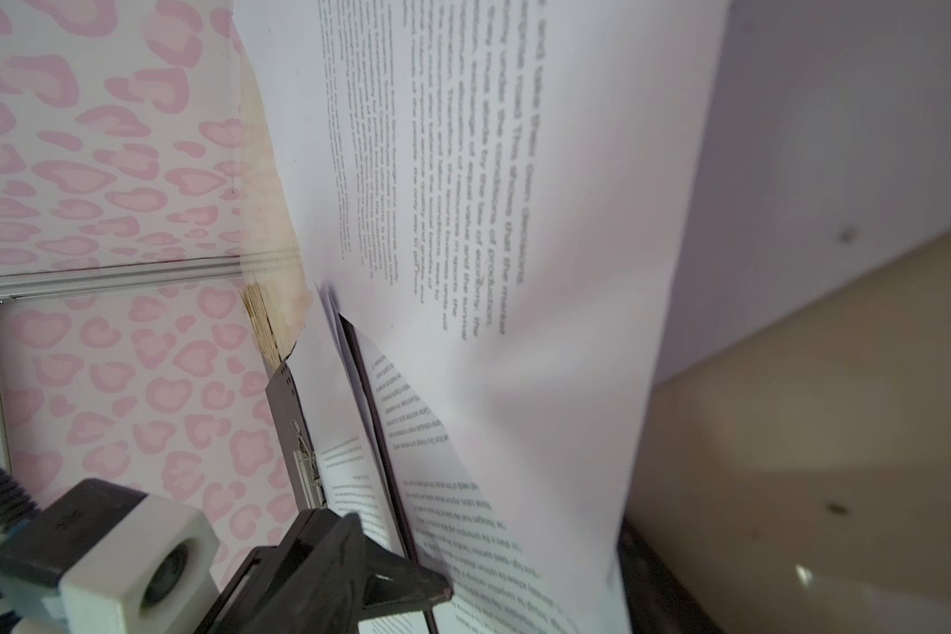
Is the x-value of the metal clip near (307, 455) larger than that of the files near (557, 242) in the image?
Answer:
no
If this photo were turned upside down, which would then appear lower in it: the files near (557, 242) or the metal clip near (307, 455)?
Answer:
the files
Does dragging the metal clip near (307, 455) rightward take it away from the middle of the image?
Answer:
no
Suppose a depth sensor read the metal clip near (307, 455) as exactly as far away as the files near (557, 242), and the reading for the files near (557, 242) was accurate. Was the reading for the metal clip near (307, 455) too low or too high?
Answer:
too low
